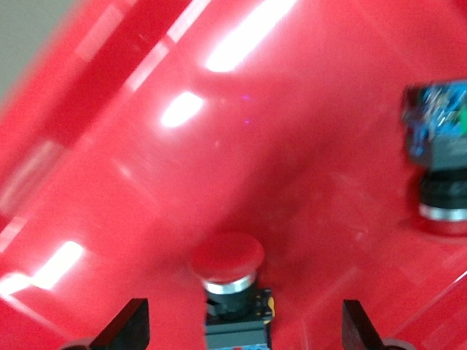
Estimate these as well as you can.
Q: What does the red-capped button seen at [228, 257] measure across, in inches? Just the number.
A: 1.5
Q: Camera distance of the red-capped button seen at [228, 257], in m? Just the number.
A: 0.173
